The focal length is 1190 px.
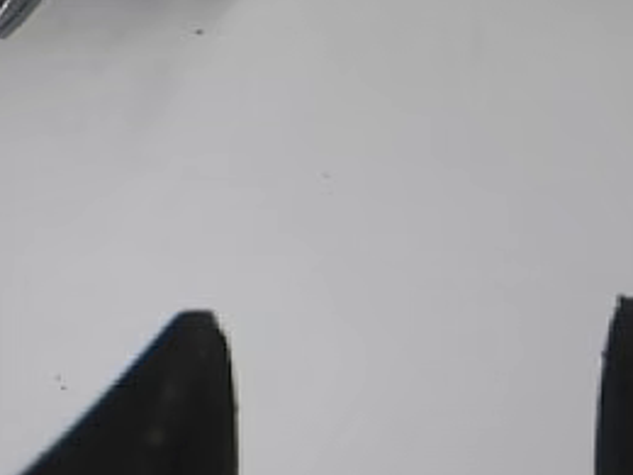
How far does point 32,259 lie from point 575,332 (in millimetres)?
173

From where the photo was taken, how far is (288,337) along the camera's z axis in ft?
1.23

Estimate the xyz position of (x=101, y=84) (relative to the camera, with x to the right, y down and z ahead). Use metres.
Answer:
(-0.076, -0.054, 0.429)

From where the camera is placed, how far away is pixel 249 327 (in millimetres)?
376

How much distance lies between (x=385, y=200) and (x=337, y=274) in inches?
1.26

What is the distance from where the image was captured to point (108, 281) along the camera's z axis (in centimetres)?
38.7

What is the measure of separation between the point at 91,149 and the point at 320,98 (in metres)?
0.08

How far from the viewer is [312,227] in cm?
39.5

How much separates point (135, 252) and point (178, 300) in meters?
0.02

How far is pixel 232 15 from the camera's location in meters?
0.44

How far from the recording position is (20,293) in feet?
1.26

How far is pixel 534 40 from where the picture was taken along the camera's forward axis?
435 mm

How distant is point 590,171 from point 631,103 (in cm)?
3.5

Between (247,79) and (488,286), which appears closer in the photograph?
(488,286)

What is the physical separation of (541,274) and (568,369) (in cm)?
3.4

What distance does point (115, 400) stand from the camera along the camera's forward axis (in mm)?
101

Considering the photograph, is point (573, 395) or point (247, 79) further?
point (247, 79)

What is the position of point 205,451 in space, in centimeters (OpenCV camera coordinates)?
(-0.9, 1.8, 10.7)

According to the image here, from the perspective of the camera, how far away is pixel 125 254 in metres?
0.39

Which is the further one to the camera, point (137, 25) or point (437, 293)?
point (137, 25)

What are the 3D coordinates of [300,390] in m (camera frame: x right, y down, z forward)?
(-0.004, 0.046, 0.364)
